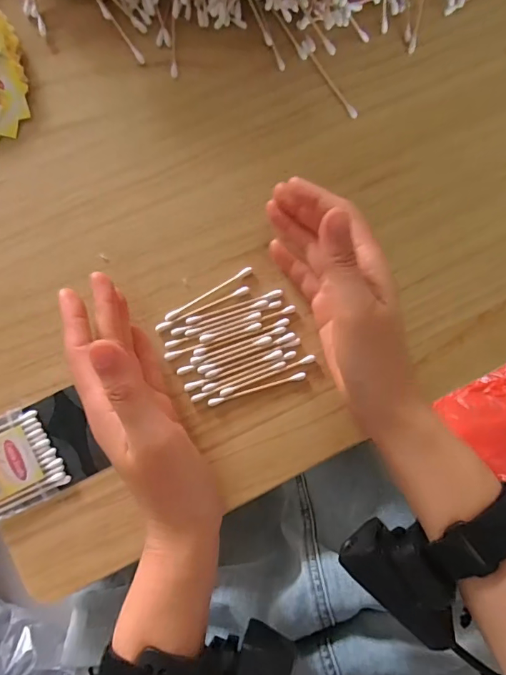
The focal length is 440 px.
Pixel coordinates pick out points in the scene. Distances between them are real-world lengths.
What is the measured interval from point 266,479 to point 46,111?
1.029ft

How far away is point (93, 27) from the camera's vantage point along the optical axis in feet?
1.095

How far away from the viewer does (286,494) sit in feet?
1.333

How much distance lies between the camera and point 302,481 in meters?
0.403

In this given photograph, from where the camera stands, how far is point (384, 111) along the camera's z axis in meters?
0.339

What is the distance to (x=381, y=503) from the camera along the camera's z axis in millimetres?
328

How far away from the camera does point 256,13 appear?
333mm

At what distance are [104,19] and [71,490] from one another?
34.5 cm

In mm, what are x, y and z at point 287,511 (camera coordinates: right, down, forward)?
(31, 157, 397)

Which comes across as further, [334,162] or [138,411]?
[334,162]

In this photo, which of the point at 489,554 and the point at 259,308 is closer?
the point at 489,554

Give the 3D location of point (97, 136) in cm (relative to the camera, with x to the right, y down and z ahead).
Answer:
(-11.6, -15.0, 32.8)

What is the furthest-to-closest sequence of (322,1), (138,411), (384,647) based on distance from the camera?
(322,1)
(384,647)
(138,411)

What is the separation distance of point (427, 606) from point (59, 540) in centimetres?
23.5

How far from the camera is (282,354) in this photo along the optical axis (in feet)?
1.035

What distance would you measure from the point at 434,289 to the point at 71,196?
0.277m

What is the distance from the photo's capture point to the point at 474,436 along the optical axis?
621 mm

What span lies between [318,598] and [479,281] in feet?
0.840

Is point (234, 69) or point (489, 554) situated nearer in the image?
point (489, 554)

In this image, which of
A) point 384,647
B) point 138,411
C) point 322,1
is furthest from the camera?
point 322,1

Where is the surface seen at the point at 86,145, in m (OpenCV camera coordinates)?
(-0.124, -0.143, 0.327)

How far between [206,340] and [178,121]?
16.7 centimetres

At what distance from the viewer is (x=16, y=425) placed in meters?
0.301
